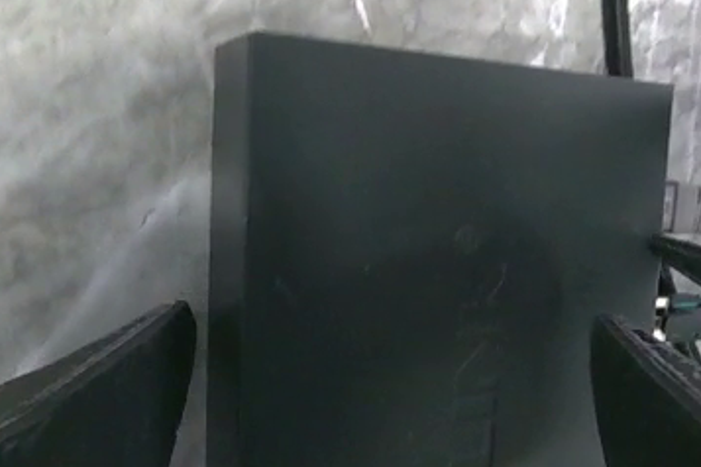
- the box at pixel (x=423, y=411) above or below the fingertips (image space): Below
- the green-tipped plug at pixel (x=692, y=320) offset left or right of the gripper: Right: 7.6 centimetres
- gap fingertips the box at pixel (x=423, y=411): 1.8 centimetres
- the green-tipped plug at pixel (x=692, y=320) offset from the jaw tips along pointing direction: 3.0 centimetres
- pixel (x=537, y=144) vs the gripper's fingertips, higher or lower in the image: Higher
